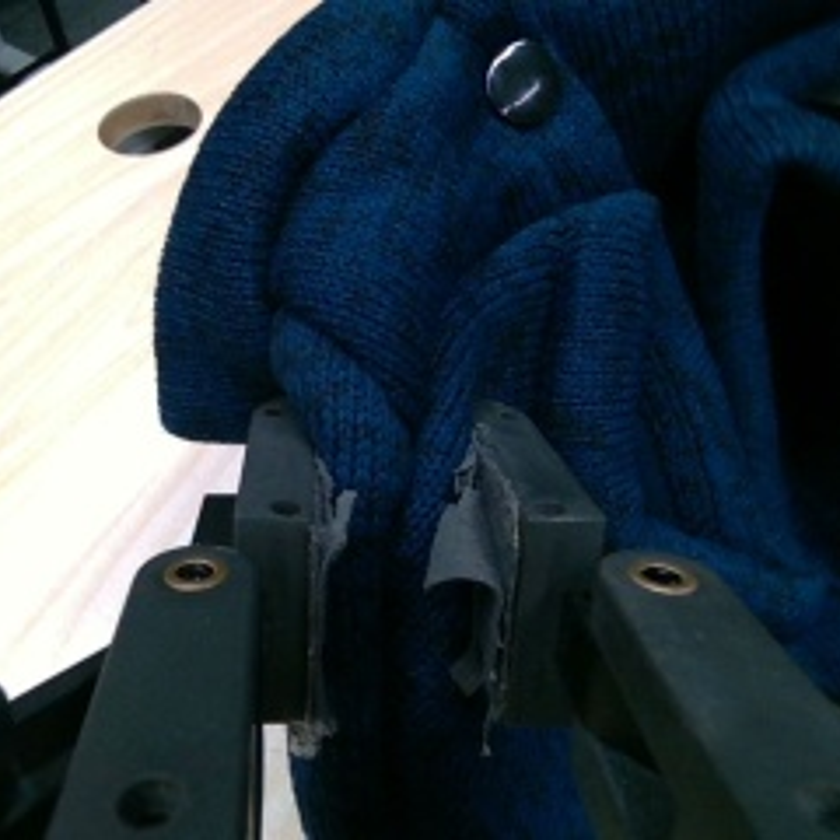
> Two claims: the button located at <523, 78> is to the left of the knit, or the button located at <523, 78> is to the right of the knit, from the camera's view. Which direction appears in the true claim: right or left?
Right.
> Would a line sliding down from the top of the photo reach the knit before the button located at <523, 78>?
No.
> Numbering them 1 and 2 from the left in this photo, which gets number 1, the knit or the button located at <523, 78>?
The knit.
